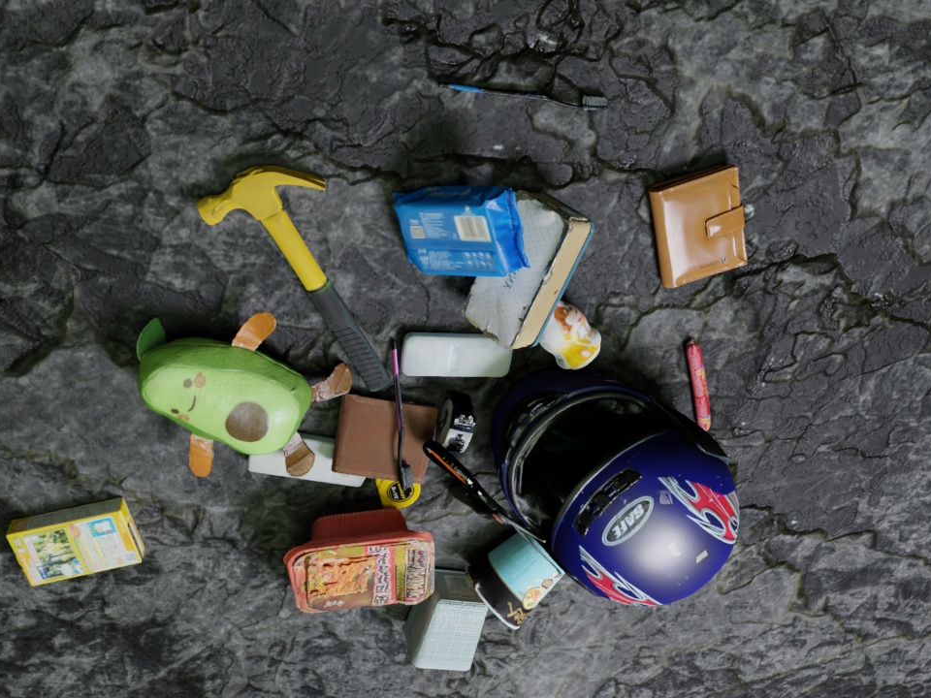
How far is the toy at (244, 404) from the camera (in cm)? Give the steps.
Edge pixels: (138, 383), (353, 383)
Actual span ≈ 24.5 cm
Span in pixels = 353 − 138 = 215 px
Focal length ≈ 890 px
Distance from the camera = focal length × actual span ÷ span in pixels = 890 × 24.5 ÷ 215 = 101.4 cm
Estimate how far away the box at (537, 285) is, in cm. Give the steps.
Edge pixels: (559, 201), (493, 340)
Actual span ≈ 17.3 cm
Span in pixels = √((559 − 493)² + (340 − 201)²) = 154 px
Distance from the camera = focal length × actual span ÷ span in pixels = 890 × 17.3 ÷ 154 = 100.0 cm
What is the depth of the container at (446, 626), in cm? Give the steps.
Edge pixels: (446, 569), (447, 670)
Actual span ≈ 14.1 cm
Span in pixels = √((447 − 446)² + (670 − 569)²) = 101 px
Distance from the camera = focal length × actual span ÷ span in pixels = 890 × 14.1 ÷ 101 = 124.2 cm
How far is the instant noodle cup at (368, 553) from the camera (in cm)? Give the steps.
Edge pixels: (283, 563), (435, 550)
Actual span ≈ 19.7 cm
Span in pixels = √((435 − 283)² + (563 − 550)²) = 153 px
Distance from the camera = focal length × actual span ÷ span in pixels = 890 × 19.7 ÷ 153 = 114.6 cm
